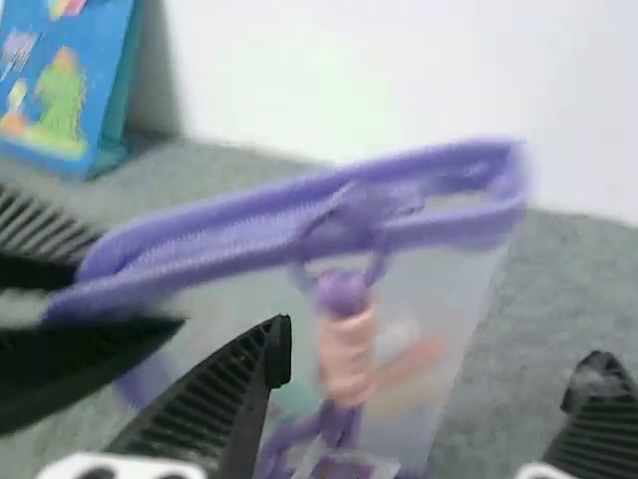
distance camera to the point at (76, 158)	52.1 cm
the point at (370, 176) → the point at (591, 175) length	42.5 cm
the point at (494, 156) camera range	11.7 cm
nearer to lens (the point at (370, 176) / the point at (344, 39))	The point at (370, 176)
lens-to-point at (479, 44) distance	42.9 cm
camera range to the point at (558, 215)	47.5 cm
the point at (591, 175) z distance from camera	45.5 cm
